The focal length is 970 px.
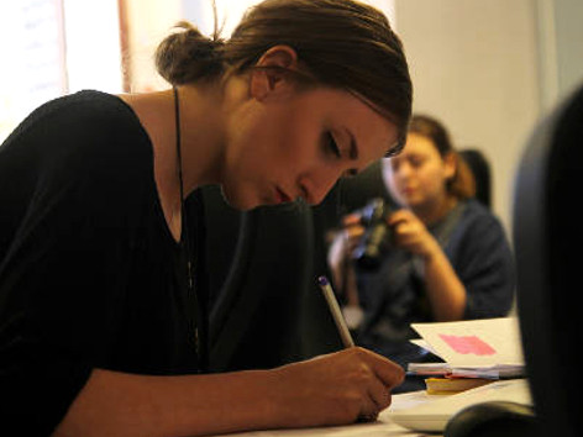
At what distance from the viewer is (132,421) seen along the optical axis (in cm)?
90

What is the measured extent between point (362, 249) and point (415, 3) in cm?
178

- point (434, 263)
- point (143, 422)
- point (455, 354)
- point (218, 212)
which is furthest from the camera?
point (434, 263)

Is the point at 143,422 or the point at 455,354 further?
the point at 455,354

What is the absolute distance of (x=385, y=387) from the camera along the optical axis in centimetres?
104

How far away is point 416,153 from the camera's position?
3.07 m

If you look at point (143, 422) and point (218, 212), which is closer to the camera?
point (143, 422)

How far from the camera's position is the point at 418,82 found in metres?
4.38

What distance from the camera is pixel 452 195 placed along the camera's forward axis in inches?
118

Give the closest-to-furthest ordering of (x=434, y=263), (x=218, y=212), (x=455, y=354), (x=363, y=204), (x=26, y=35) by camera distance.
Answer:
(x=455, y=354) → (x=218, y=212) → (x=434, y=263) → (x=363, y=204) → (x=26, y=35)

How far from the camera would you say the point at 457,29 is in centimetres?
437

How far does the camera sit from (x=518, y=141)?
4.38 m

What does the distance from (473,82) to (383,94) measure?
10.8ft

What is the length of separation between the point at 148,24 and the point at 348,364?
3.23 metres

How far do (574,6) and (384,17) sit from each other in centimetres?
325

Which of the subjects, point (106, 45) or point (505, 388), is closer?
point (505, 388)

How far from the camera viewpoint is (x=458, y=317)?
271 centimetres

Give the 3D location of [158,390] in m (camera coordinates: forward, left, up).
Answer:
(0.93, 0.13, -0.17)

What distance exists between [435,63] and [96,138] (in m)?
3.56

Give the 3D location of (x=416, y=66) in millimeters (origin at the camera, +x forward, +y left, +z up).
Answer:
(4370, -559, 681)

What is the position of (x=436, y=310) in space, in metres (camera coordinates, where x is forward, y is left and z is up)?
(2.73, -0.40, -0.26)

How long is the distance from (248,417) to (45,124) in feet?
1.21

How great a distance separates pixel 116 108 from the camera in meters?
1.03
